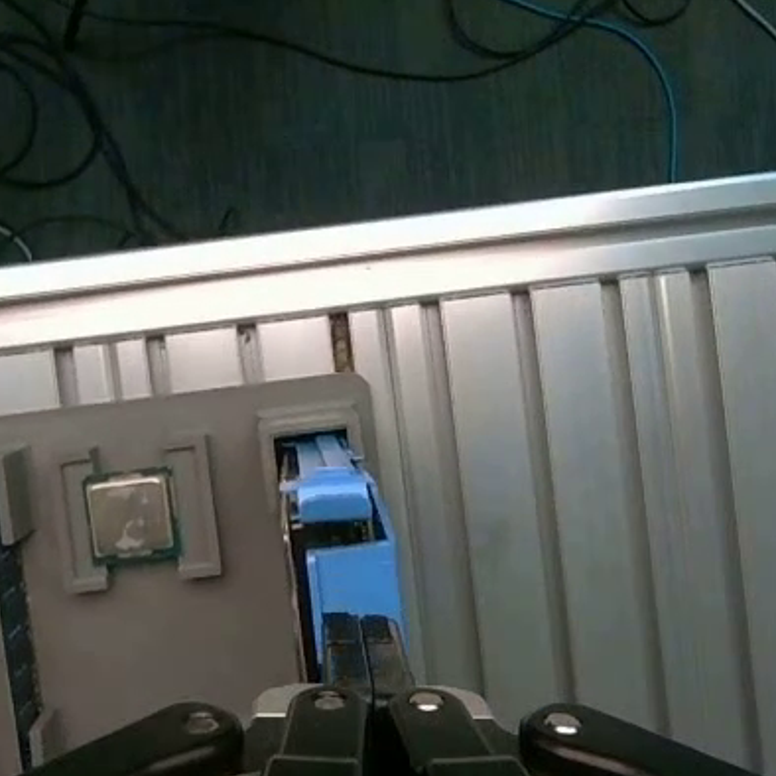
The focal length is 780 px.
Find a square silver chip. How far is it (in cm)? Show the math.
Pixel: (129, 503)
Opposite edges: (126, 473), (135, 557)
Apparent size = √((135 − 126)² + (557 − 473)²) = 84 px
True size ≈ 3.5 cm
Depth = focal length × true size / apparent size = 780 × 3.5 / 84 = 32.5 cm
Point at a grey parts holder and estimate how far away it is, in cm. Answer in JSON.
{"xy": [81, 631], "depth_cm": 33.1}
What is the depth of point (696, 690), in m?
0.34
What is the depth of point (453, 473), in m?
0.34
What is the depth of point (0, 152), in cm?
115.7
